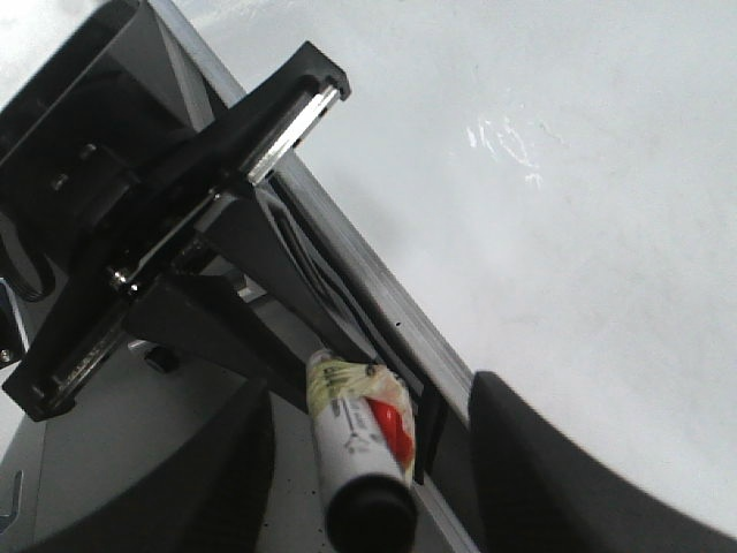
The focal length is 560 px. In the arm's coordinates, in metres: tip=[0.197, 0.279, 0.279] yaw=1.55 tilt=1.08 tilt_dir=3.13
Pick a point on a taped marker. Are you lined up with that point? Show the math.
Taped marker: at (352, 444)
Where the gripper would land if it went straight down: (376, 417)
Offset right in the picture ≈ -0.004 m
Offset up in the picture ≈ -0.011 m
Picture right, in the arm's axes = (cos(yaw), sin(yaw)) = (cos(1.55), sin(1.55)) = (0.021, 1.000)
Picture up, in the arm's axes = (-sin(yaw), cos(yaw)) = (-1.000, 0.021)
Move = offset right * picture right + offset up * picture up = -0.004 * (0.021, 1.000) + (-0.011) * (-1.000, 0.021) = (0.011, -0.004) m
Target = tip + move = (0.197, 0.279) + (0.011, -0.004) = (0.208, 0.275) m
Length of the move = sqrt(0.011^2 + (-0.004)^2) = 0.012 m
Lined up (within 0.02 m)? 0.012 < 0.02, so yes
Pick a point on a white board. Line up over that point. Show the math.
White board: at (553, 196)
Where the gripper would land if it went straight down: (376, 417)
Offset right in the picture ≈ 0.086 m
Offset up in the picture ≈ 0.144 m
Picture right, in the arm's axes = (cos(yaw), sin(yaw)) = (cos(1.55), sin(1.55)) = (0.021, 1.000)
Picture up, in the arm's axes = (-sin(yaw), cos(yaw)) = (-1.000, 0.021)
Move = offset right * picture right + offset up * picture up = 0.086 * (0.021, 1.000) + 0.144 * (-1.000, 0.021) = (-0.142, 0.089) m
Target = tip + move = (0.197, 0.279) + (-0.142, 0.089) = (0.055, 0.368) m
Length of the move = sqrt((-0.142)^2 + 0.089^2) = 0.168 m
Lined up already (within 0.02 m)? 0.168 >= 0.02, so no
